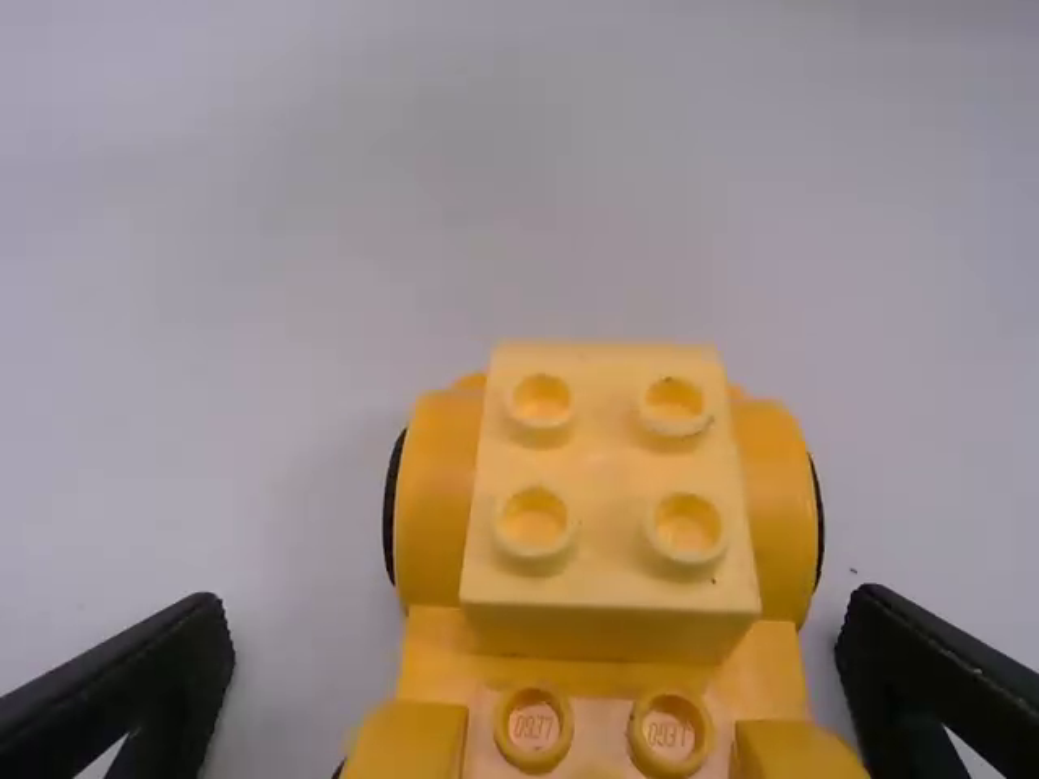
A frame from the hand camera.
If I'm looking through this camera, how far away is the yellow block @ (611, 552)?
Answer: 7 cm
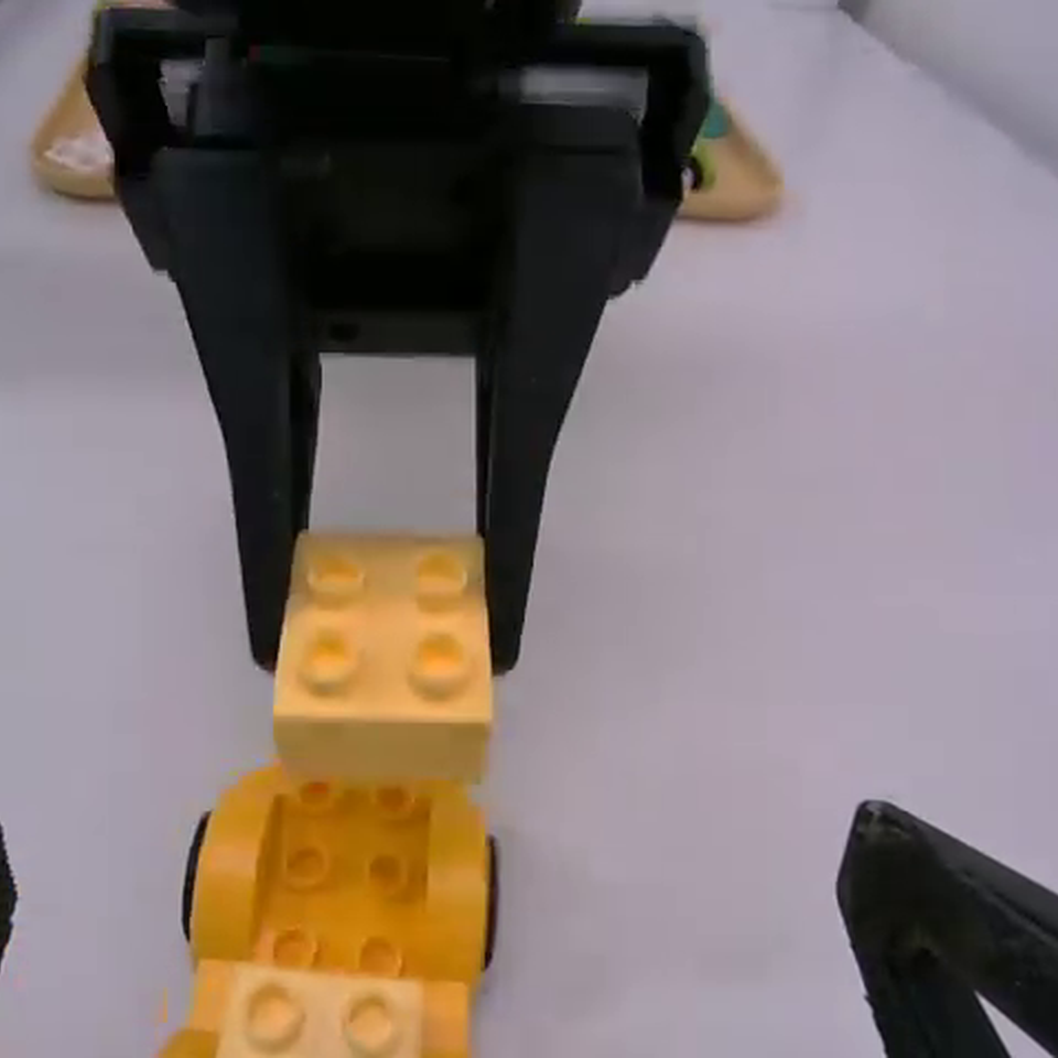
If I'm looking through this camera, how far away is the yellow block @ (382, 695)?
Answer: 13 cm
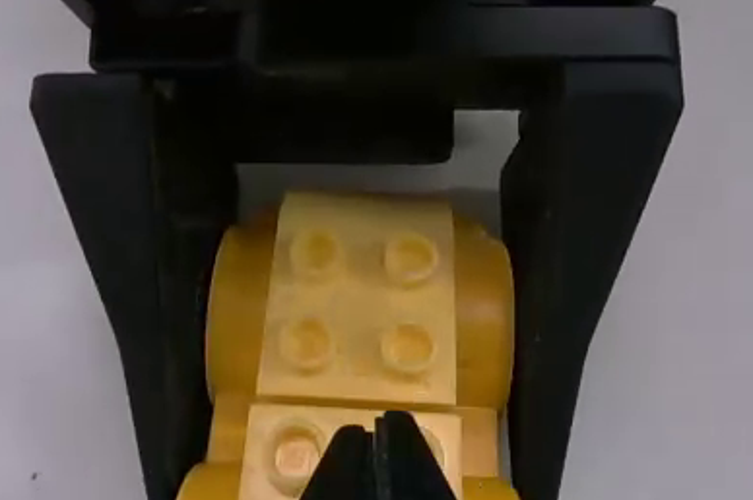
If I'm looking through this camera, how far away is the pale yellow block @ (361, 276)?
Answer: 13 cm
